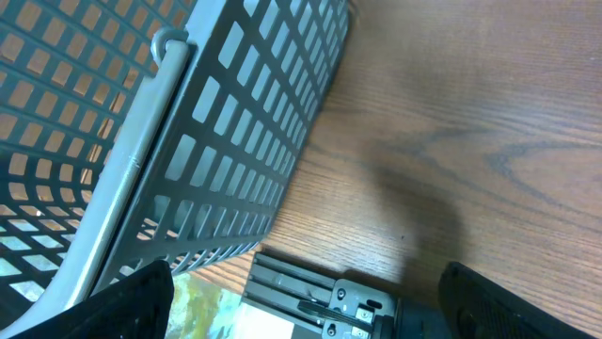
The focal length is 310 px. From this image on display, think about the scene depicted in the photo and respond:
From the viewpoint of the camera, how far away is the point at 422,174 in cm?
35.4

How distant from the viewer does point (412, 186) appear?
0.354 metres

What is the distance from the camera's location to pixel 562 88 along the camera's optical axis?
0.333 metres

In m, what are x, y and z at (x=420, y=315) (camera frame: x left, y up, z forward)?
(-0.121, -0.150, 0.313)

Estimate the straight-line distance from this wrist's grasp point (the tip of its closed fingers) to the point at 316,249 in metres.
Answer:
0.283

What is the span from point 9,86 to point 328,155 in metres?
0.328

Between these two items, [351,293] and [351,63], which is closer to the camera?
[351,293]

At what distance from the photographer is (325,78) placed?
37.0 cm

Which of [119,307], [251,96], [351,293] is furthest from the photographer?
[351,293]

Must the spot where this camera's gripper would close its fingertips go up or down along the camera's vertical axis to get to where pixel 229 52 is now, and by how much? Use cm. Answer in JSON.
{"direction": "up", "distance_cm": 9.5}

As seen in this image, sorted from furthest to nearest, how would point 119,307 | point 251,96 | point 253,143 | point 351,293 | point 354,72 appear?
point 354,72, point 351,293, point 253,143, point 251,96, point 119,307

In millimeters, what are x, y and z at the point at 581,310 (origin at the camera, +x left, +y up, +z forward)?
(-262, -132, 285)

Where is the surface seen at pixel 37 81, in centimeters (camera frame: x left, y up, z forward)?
(25.7, 8.6, 29.2)

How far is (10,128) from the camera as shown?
29.1cm

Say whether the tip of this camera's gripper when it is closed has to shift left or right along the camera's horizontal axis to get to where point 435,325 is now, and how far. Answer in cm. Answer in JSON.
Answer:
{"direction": "right", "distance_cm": 13.3}

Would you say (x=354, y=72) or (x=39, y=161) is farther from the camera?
(x=354, y=72)

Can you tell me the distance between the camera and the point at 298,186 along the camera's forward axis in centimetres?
39.6

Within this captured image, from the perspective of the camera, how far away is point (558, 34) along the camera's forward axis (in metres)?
0.346

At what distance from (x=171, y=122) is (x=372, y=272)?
0.290 m

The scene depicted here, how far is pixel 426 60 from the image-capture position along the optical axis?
0.385 m

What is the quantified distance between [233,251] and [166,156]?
17.5 centimetres

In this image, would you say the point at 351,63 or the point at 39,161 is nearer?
the point at 39,161

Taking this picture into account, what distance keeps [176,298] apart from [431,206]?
0.345 meters

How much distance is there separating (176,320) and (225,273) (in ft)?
0.302

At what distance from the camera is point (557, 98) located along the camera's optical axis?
332 mm

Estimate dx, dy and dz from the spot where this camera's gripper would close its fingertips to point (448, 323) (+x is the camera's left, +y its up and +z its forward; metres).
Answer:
(-0.044, -0.012, -0.005)

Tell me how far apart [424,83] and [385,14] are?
0.119 metres
